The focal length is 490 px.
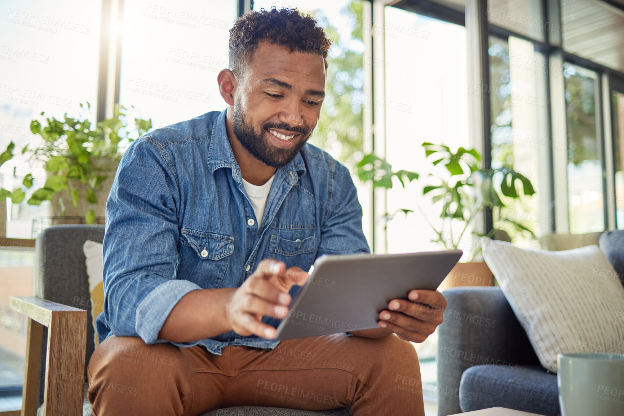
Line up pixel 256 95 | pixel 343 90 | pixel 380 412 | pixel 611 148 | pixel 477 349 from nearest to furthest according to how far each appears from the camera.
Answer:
pixel 380 412, pixel 256 95, pixel 477 349, pixel 611 148, pixel 343 90

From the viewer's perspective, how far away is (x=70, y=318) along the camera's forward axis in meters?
0.95

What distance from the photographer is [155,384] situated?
2.80 feet

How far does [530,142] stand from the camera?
3.03 metres

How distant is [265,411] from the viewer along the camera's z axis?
3.04 feet

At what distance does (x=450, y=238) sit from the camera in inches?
120

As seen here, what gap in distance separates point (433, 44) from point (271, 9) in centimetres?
241

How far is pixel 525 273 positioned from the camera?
1.58 m

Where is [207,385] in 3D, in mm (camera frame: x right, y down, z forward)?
(-212, 362, 995)

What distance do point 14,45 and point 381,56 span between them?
2.39m

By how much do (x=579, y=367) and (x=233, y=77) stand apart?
3.51 feet

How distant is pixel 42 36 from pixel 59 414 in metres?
2.08

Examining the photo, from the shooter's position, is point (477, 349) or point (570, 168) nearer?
point (477, 349)

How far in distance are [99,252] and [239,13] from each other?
2.08 m

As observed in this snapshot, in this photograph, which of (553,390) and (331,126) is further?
(331,126)

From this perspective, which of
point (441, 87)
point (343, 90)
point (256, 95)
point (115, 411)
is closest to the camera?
point (115, 411)

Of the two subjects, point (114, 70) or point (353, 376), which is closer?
point (353, 376)

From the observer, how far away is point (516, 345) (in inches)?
64.2

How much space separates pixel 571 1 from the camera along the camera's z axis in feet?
9.52

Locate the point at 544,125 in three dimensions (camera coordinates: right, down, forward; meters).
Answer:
(1.40, -0.50, 2.95)

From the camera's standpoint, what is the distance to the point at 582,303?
1.52 meters

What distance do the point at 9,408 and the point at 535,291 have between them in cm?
201

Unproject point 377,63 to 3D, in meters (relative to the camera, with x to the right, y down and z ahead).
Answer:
(0.49, -1.09, 3.67)
